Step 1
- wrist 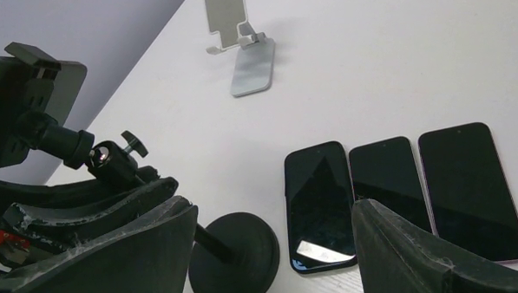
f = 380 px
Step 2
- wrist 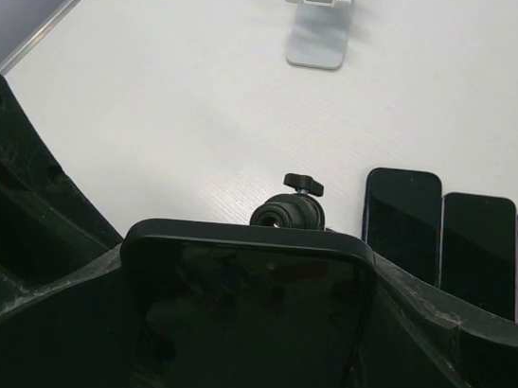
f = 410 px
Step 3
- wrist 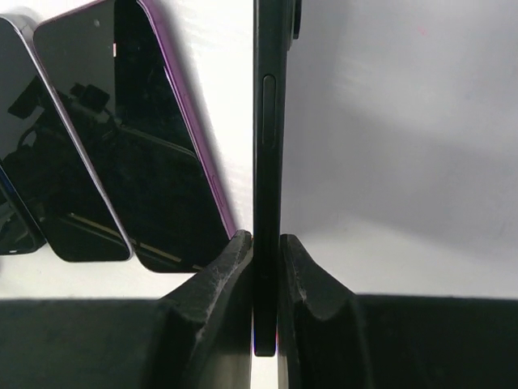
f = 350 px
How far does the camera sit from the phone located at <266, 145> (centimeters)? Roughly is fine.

9 cm

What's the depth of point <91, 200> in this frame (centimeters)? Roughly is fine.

22 cm

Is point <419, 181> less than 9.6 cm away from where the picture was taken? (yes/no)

No

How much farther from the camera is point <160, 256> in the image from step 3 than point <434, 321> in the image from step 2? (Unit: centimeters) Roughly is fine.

14 cm

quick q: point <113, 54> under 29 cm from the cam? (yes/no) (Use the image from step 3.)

Yes

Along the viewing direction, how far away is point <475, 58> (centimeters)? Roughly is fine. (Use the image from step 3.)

13 cm

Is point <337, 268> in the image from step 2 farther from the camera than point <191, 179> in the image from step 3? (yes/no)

No

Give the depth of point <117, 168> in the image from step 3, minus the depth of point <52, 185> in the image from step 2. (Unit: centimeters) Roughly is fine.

5 cm

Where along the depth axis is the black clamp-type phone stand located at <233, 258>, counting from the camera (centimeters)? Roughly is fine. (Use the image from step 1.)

41 cm

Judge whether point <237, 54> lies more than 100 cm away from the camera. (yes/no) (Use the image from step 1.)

No

